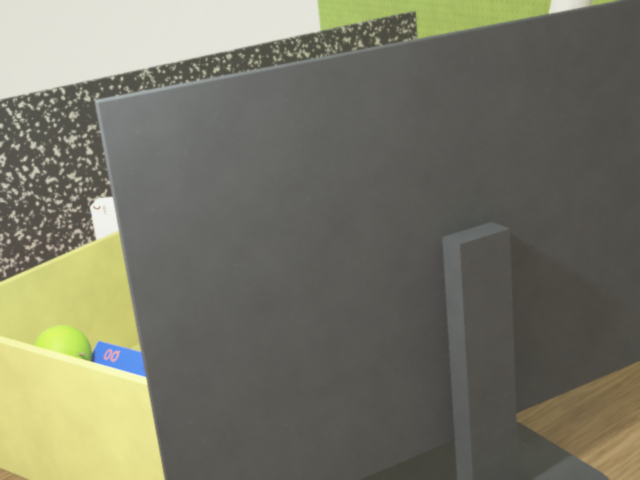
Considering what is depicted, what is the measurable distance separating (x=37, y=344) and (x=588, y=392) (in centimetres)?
62.9

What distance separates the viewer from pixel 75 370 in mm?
915

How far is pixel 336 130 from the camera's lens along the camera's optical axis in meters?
0.748

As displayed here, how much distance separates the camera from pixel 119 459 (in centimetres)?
92.2

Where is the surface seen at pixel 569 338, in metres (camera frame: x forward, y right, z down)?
(0.941, 0.250, 0.098)

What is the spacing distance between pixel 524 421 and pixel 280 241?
0.448 m

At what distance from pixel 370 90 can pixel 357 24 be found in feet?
4.635

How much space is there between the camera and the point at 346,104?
0.746 metres

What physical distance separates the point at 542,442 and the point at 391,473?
165 mm

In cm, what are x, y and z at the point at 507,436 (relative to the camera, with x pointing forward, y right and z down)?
(89.3, 17.8, 18.7)

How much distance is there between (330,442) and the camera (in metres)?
0.823

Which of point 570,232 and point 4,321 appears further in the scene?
point 4,321

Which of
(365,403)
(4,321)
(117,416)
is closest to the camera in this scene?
(365,403)

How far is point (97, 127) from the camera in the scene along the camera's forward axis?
1749 mm

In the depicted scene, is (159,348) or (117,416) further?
(117,416)

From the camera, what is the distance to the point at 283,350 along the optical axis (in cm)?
77.5

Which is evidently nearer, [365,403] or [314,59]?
[314,59]

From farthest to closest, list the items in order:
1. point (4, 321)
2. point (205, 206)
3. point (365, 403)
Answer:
point (4, 321) > point (365, 403) > point (205, 206)

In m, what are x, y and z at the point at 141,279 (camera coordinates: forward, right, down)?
(0.697, -0.132, 0.029)

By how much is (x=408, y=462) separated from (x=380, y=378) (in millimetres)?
188

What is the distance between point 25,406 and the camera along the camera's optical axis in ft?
3.255

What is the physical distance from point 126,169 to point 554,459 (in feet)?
1.799

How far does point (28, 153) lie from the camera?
167.1 centimetres
